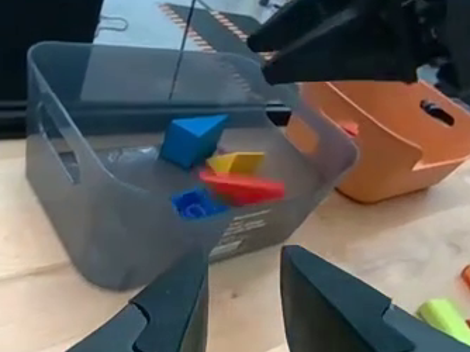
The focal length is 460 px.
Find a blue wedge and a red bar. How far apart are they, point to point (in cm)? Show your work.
Blue wedge: pixel (192, 140), depth ≈ 35.5 cm
Red bar: pixel (239, 187), depth ≈ 33.8 cm
Offset across the image ≈ 5.2 cm
Depth offset = 35.5 - 33.8 = 1.7 cm
Distance = √(offset across the image² + depth offset²) = √(5.2² + 1.7²) = 5.5 cm
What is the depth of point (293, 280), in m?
0.092
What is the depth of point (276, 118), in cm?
37.5
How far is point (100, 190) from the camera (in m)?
0.219
